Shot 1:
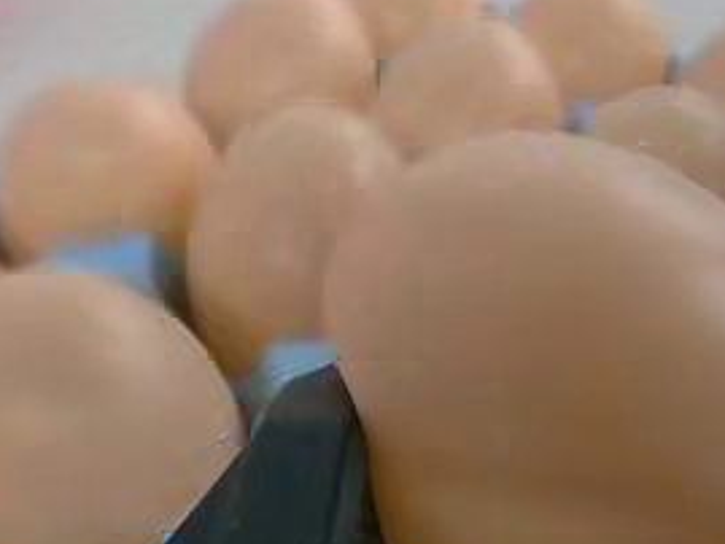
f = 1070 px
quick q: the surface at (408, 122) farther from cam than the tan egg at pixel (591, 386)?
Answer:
yep
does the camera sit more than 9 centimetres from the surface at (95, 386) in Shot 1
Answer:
yep
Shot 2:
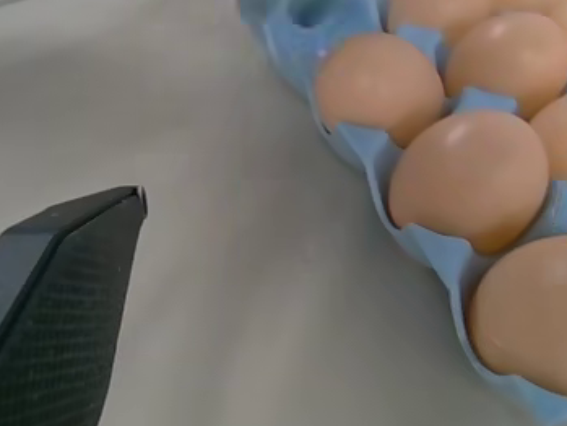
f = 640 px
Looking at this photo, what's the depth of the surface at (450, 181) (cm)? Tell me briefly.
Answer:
17.8 centimetres from the camera.
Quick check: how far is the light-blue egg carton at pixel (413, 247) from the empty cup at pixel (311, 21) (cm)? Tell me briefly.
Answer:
11.8 centimetres or so.
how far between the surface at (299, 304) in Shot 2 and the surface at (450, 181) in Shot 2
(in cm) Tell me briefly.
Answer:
Approximately 6.1 centimetres.
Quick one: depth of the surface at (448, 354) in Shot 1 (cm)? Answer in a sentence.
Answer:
It's roughly 8.0 centimetres from the lens.
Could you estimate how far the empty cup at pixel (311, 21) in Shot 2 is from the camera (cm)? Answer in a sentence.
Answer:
I'd estimate 25.7 centimetres.
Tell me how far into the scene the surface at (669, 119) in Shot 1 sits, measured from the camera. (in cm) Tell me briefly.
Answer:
Around 19.9 centimetres.
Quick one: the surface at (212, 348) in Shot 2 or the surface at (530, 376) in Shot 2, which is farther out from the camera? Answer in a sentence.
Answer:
The more distant is the surface at (212, 348) in Shot 2.
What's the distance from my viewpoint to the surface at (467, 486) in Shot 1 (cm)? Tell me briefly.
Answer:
7.9 centimetres or so.
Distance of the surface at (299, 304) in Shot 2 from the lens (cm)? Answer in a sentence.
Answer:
The camera is 20.2 centimetres from the surface at (299, 304) in Shot 2.
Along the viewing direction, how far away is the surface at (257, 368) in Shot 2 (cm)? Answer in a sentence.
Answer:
The surface at (257, 368) in Shot 2 sits about 18.5 centimetres away.
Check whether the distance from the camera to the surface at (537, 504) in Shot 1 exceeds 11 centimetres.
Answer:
nope
